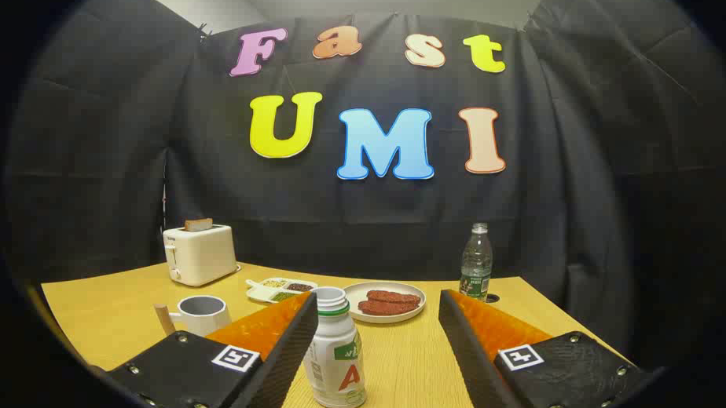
> Say how much deeper the toaster at (199, 253) sits than the table at (408, 380). (in m)
approximately 0.310m
> Can you tell how far the spot at (390, 119) is from the camera? (in m)
approximately 0.866m
> Tell which is farther away: the spot at (365, 357) or the spot at (213, 178).
the spot at (213, 178)
> Distance of the spot at (215, 165) from the lens? (in m)
approximately 0.954m
> Give the depth of the spot at (566, 34) relative to the camera. (in m)
approximately 0.589m
> Find the depth of the spot at (515, 328). (in m)
approximately 0.087m
> Report the depth value at the spot at (234, 235). (in m)
approximately 0.938m
> Estimate the distance that separates the toaster at (199, 253) and the spot at (215, 165). (in m)
approximately 0.539m
